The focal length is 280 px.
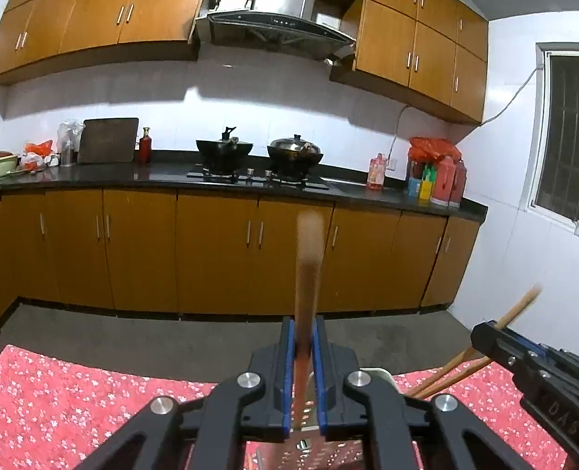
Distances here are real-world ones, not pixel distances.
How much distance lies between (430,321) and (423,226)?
70.8cm

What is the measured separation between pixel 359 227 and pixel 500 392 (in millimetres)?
1138

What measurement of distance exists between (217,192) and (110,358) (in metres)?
0.928

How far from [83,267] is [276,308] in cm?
109.4

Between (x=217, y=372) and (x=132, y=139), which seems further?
(x=132, y=139)

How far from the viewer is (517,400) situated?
34.9 cm

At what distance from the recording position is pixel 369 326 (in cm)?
160.7

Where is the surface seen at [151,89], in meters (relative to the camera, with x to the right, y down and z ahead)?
(-0.881, -0.940, 1.465)

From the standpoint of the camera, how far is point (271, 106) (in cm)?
168.2

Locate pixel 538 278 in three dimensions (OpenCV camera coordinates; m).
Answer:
(1.484, 0.228, 1.171)

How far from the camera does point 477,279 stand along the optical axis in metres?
1.668

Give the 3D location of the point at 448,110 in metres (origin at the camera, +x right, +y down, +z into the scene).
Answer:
(1.124, -0.923, 1.651)

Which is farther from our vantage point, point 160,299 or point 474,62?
point 474,62

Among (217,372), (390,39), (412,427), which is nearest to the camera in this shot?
(412,427)

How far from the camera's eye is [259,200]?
129.3 cm

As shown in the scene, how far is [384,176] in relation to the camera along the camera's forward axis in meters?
1.906

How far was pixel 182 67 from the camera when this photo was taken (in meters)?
1.467

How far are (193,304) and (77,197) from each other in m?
0.826

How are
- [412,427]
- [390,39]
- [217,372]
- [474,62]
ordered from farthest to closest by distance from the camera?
[474,62] > [390,39] > [217,372] > [412,427]

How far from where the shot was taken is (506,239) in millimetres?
1446

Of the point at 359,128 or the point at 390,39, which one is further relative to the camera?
the point at 359,128

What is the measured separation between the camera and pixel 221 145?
1.325 meters

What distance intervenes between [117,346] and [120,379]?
40.06 inches
